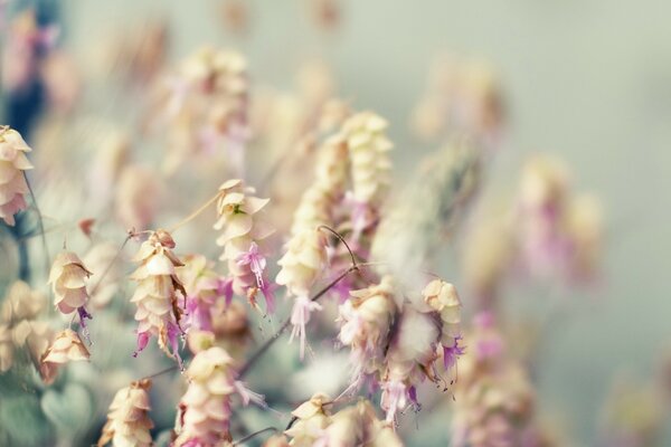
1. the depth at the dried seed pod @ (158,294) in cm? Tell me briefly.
About 54.3 cm from the camera.
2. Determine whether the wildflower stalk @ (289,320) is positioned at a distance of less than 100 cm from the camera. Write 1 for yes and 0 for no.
1
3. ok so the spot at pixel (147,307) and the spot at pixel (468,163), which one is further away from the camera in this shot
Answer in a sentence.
I think the spot at pixel (468,163).
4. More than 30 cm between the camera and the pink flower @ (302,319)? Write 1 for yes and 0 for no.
1
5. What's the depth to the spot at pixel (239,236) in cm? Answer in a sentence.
Its depth is about 56.2 cm.
